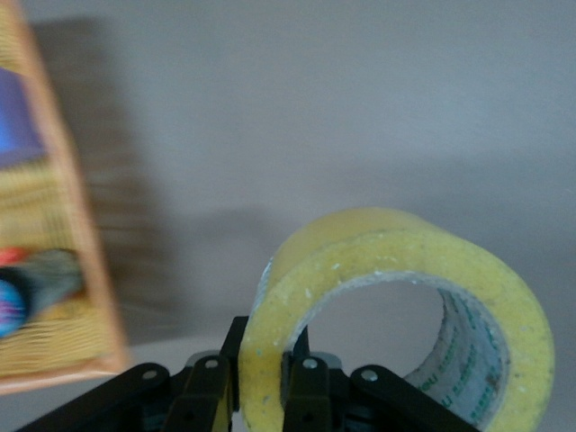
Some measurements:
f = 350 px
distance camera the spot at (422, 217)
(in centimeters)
32.2 cm.
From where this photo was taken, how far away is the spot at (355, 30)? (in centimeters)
29.3 cm.
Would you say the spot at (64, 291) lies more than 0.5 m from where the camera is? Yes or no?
No.
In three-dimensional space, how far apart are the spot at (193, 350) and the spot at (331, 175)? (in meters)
0.210 m.
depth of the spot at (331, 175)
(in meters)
0.312 m.
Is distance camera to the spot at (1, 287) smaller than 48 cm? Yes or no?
Yes.
